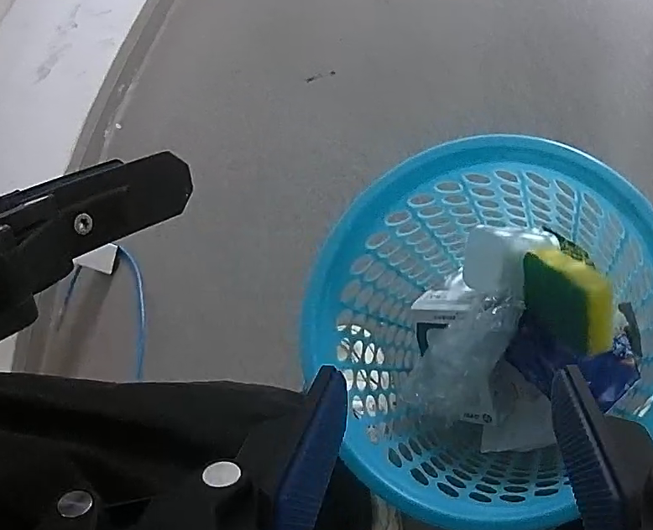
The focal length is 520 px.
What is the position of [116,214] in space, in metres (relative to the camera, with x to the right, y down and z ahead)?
(-0.052, -0.012, 0.118)

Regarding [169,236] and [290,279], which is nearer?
[290,279]

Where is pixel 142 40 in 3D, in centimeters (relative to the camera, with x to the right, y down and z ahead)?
(-39.1, -43.5, 92.2)

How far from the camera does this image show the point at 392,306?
1.438ft

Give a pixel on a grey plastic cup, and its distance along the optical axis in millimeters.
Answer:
(489, 251), 387 millimeters

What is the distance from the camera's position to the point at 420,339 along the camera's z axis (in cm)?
45.5

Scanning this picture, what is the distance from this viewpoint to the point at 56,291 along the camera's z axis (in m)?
0.884

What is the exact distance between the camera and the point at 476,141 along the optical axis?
1.101 feet

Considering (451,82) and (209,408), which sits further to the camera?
(451,82)

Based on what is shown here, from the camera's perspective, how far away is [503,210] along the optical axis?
1.325ft

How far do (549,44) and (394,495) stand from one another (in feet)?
1.872

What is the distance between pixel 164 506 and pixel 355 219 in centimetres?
30.3

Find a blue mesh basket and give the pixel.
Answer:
[366,208]

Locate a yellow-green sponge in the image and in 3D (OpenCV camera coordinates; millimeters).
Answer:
(565, 298), at (149, 22, 299)

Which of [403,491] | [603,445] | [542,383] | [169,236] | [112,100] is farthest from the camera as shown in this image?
[112,100]

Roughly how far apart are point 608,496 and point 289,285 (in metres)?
0.597

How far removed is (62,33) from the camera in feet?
2.532

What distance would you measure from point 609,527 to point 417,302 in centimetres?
38.4

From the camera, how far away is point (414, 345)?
0.477 m

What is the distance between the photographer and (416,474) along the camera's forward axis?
33.6cm
